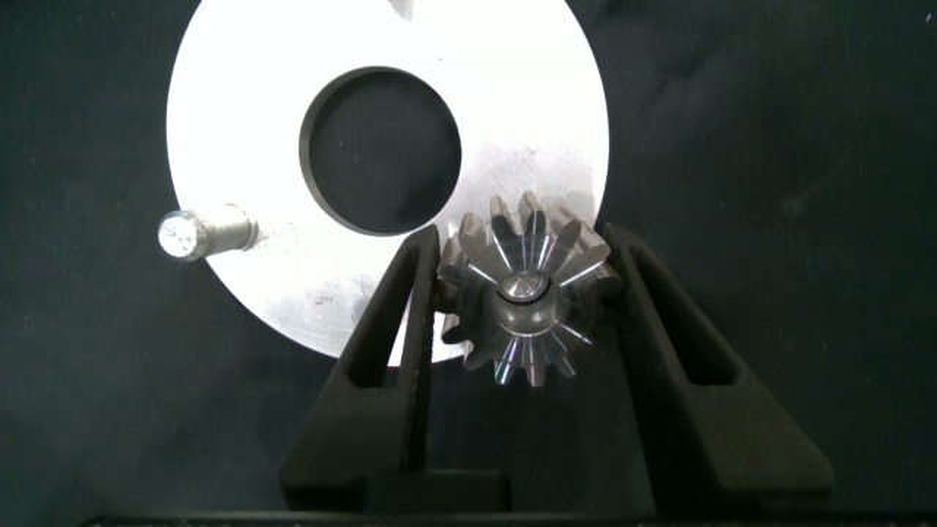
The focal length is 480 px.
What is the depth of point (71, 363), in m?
0.179
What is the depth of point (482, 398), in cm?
16.5
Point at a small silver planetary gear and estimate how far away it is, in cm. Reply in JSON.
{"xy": [529, 275], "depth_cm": 10.3}
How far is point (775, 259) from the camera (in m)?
0.147
